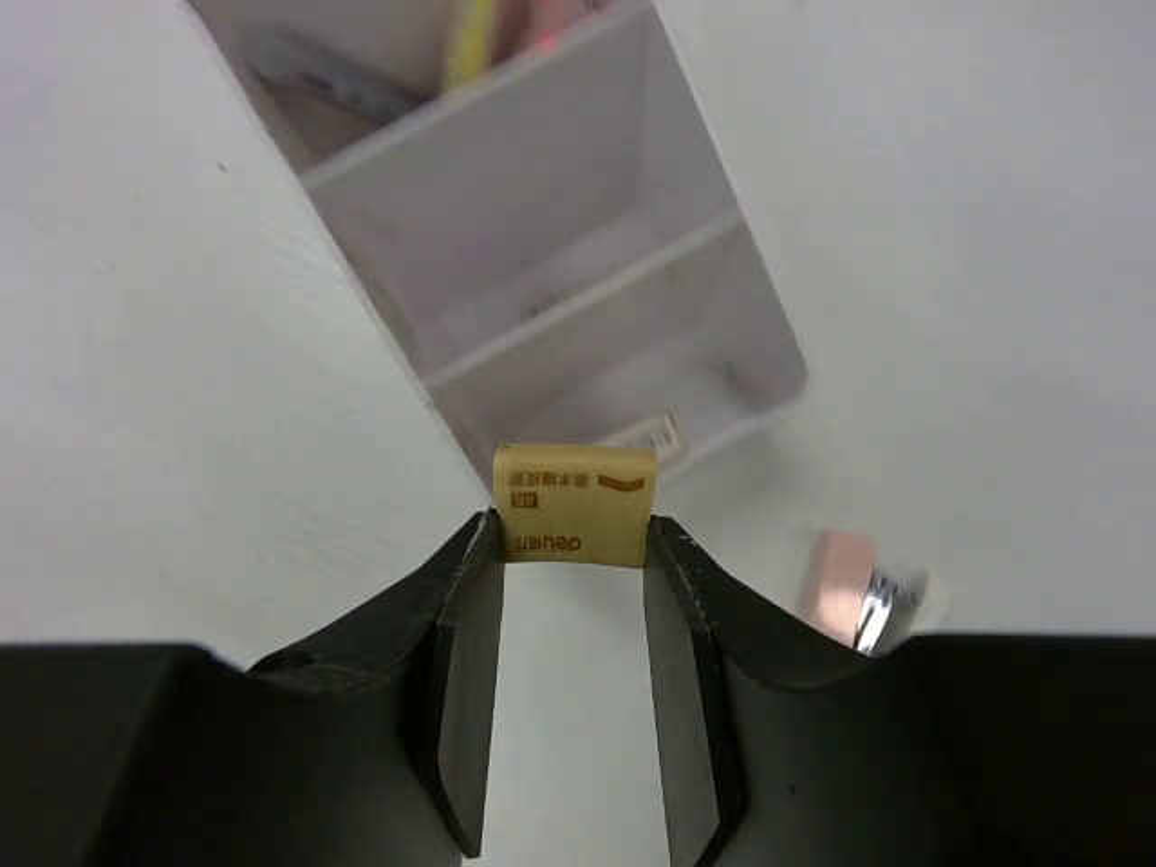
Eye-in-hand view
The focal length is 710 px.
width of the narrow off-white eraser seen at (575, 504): 30 millimeters
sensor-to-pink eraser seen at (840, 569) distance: 229 millimeters
